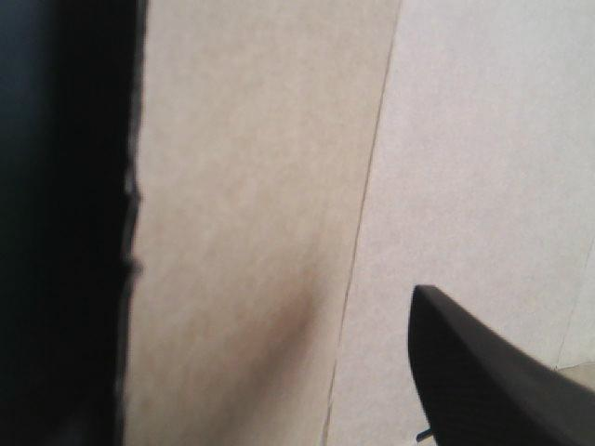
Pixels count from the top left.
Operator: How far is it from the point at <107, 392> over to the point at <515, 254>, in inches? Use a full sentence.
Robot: The point at <107, 392> and the point at <515, 254> are 7.8 in apart.
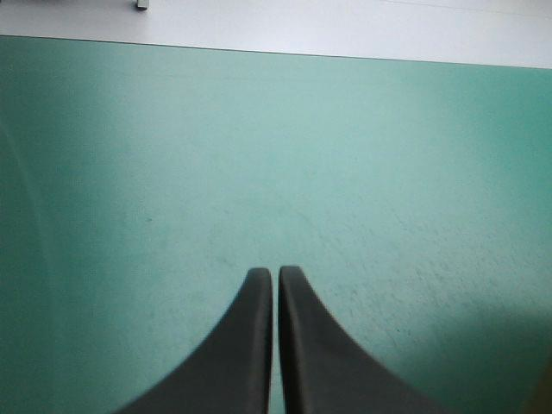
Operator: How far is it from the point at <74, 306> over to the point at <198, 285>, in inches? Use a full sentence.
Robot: The point at <74, 306> and the point at <198, 285> are 3.5 in apart.
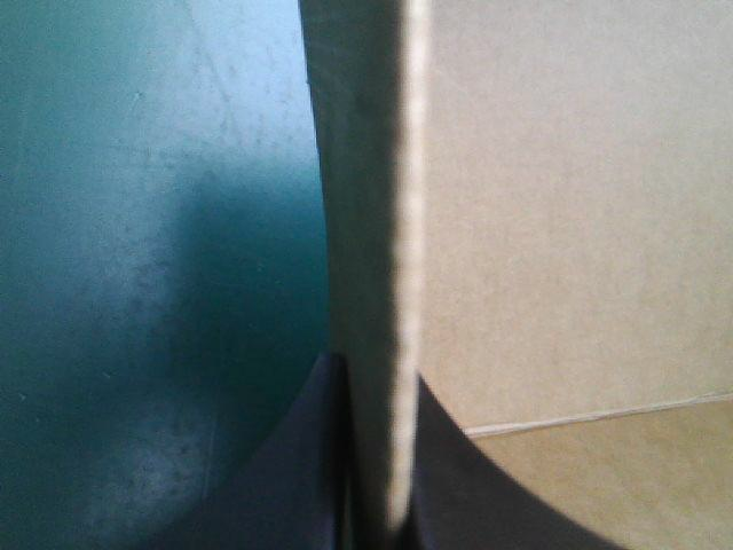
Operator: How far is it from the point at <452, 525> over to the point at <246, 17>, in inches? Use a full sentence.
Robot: The point at <452, 525> and the point at <246, 17> are 10.3 in apart.
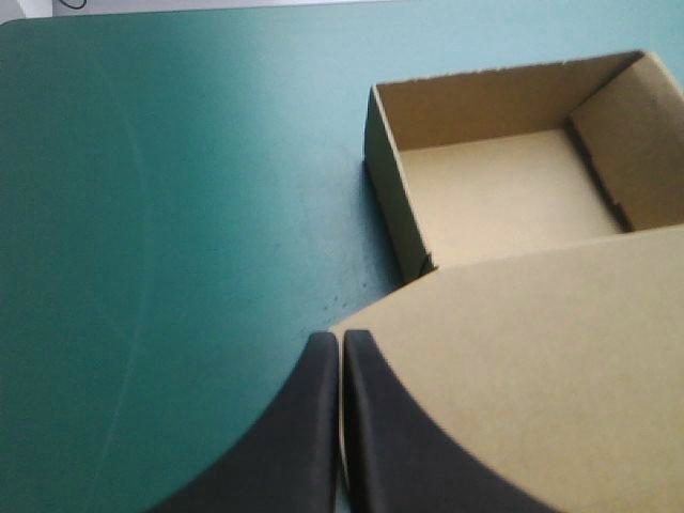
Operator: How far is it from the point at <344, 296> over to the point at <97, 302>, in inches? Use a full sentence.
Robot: The point at <344, 296> and the point at <97, 302> are 8.6 in apart.
